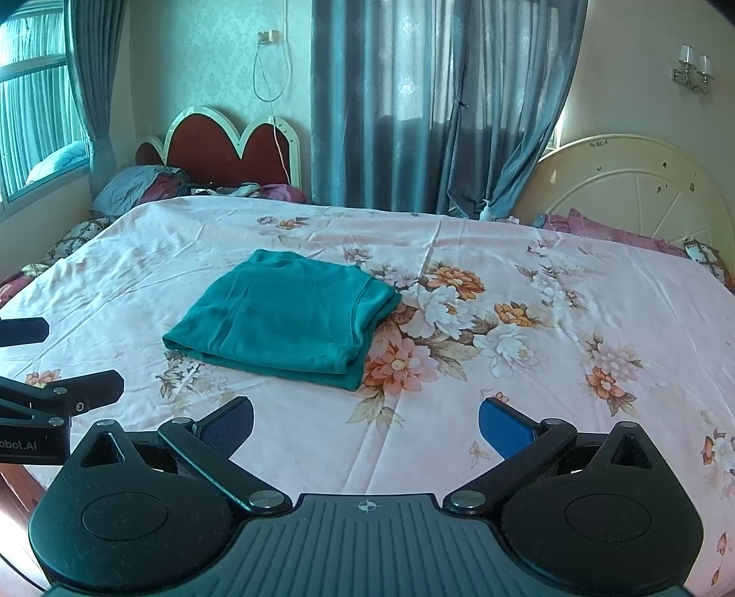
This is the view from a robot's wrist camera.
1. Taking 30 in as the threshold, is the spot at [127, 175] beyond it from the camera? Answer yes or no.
yes
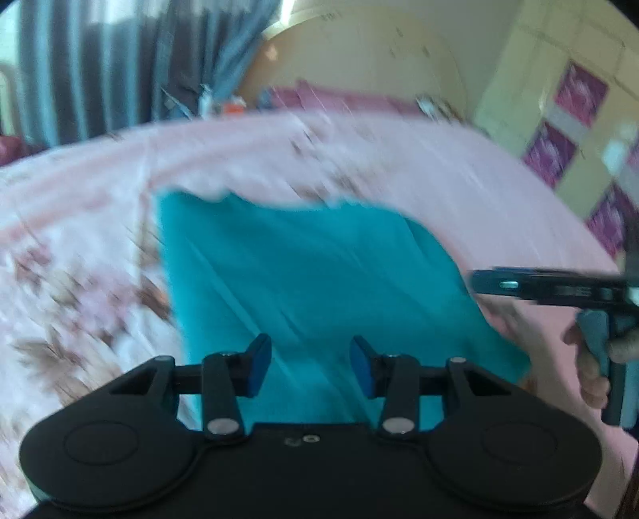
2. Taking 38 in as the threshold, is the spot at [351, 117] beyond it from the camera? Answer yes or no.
no
